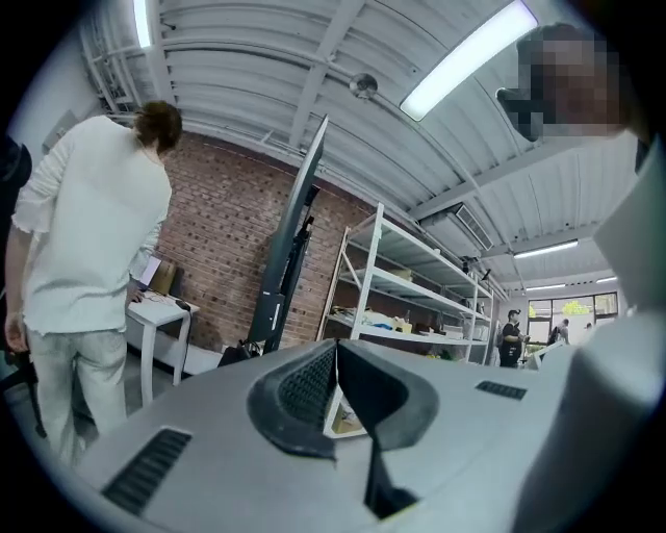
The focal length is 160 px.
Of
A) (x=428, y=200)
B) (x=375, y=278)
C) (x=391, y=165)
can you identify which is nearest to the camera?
(x=375, y=278)

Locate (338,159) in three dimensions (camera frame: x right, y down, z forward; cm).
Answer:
(6.0, -137.7, 183.0)

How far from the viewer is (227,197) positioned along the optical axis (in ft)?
4.361

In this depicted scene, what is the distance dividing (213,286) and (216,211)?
0.721 meters

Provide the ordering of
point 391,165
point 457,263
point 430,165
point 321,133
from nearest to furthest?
point 321,133
point 430,165
point 391,165
point 457,263

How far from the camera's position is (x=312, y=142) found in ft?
1.294

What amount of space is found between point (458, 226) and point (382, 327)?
189.2 centimetres

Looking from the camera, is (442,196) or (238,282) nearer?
(238,282)

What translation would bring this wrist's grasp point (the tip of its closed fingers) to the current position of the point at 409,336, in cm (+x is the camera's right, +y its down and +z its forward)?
(58.4, 51.5, 99.0)

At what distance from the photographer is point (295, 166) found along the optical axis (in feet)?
5.443

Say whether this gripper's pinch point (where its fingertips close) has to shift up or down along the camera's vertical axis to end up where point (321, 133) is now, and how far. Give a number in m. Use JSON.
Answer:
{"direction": "up", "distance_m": 0.463}

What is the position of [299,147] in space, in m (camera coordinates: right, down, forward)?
(-0.444, -1.493, 1.694)

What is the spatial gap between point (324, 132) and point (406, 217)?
1.959 meters

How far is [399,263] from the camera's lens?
6.478 feet

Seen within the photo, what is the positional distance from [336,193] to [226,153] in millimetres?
1397

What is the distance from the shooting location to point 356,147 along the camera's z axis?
1586mm

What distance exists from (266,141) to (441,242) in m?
2.943

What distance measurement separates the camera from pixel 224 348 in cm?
113.9

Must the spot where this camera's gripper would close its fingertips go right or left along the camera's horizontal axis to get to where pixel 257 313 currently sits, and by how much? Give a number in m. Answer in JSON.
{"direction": "left", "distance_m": 0.156}

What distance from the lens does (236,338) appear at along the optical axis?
1201mm

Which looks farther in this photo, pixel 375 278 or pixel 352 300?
pixel 352 300

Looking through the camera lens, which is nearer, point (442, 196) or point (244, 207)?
point (244, 207)

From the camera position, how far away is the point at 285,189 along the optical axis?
1582 mm

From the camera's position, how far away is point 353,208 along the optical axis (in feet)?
6.191

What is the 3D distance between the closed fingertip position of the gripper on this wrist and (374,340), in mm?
1789

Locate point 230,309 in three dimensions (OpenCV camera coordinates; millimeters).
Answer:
(-923, 402, 1221)

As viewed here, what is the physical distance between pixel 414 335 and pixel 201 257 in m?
1.996
